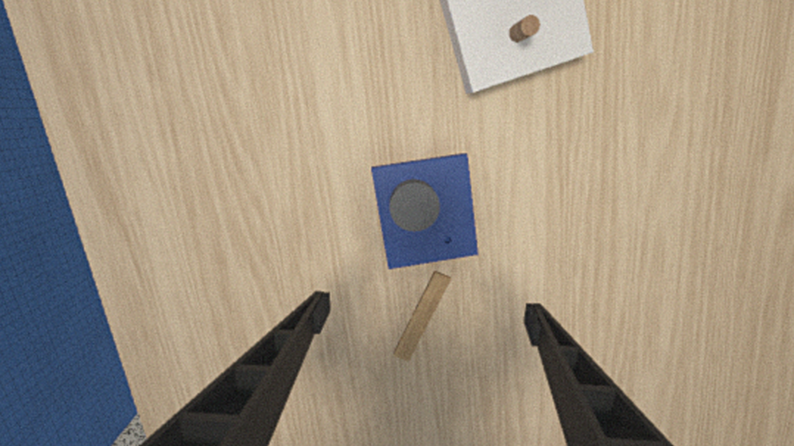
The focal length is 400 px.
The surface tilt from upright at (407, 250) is 90°.
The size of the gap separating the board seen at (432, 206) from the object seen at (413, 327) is 9 mm.
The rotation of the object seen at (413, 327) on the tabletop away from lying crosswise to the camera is 66°.
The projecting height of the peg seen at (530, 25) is 22 mm.
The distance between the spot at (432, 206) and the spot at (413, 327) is 96 mm.
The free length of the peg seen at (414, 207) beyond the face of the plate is 13 mm.
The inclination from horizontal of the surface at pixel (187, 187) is 0°.
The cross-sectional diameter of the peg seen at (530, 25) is 10 mm.
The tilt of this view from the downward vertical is 16°.
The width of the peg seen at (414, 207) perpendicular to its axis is 31 mm.
